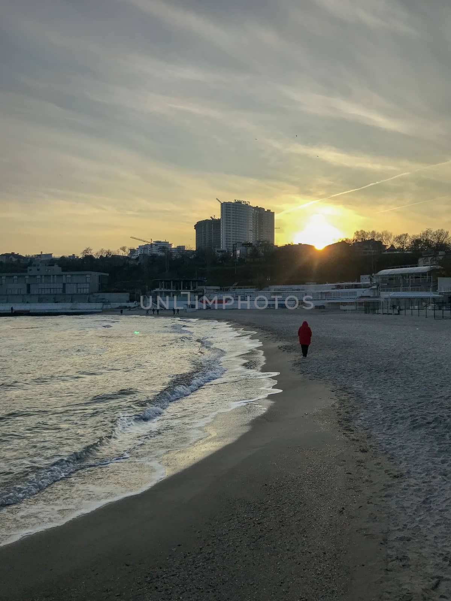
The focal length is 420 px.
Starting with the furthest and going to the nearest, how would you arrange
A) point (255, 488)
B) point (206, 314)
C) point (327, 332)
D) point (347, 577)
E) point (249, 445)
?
point (206, 314) → point (327, 332) → point (249, 445) → point (255, 488) → point (347, 577)

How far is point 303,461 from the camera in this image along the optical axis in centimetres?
676

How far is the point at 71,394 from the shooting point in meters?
13.8

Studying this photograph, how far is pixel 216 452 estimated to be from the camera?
7.70 meters

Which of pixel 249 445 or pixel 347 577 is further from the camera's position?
pixel 249 445

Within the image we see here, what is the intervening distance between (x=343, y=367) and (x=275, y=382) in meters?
3.11

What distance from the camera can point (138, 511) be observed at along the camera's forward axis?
5516 millimetres

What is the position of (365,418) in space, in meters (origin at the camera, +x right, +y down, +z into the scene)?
(3.03, 2.57, 9.02)

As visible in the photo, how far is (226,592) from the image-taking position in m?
3.70

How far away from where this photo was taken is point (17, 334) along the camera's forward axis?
43.8 m

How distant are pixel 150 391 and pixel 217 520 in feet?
29.3

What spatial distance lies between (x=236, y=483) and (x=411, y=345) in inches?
673

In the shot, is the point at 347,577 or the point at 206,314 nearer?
the point at 347,577

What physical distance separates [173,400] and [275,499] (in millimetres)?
7530

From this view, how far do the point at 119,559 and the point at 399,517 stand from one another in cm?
315

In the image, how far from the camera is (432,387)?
1116 centimetres

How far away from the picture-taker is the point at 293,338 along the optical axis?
28.4 metres

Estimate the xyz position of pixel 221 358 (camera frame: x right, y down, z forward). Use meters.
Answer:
(-0.20, 2.97, 21.09)

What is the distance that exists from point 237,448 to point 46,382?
35.9 ft

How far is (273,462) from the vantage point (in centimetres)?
681

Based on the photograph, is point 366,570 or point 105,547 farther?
point 105,547

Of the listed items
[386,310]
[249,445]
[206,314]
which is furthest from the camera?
[206,314]

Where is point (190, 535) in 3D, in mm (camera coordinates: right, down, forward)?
(-402, 2689, 4750)
